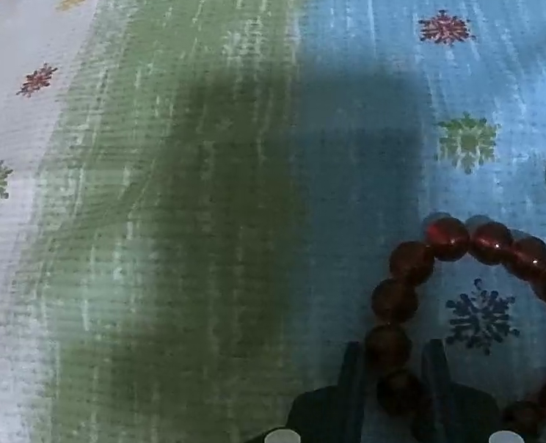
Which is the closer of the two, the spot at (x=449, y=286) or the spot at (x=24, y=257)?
That would be the spot at (x=449, y=286).
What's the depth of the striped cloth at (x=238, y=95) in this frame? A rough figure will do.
I'd say 16 centimeters.
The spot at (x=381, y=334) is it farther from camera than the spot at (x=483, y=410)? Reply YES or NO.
YES.
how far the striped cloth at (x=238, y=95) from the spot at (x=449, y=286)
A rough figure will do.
Around 10 centimeters.
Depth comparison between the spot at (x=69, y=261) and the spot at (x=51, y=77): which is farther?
Farther: the spot at (x=51, y=77)
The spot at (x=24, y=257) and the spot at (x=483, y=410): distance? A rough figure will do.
Roughly 16 centimeters.
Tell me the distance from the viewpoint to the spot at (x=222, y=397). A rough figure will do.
I'd estimate 12 centimeters.
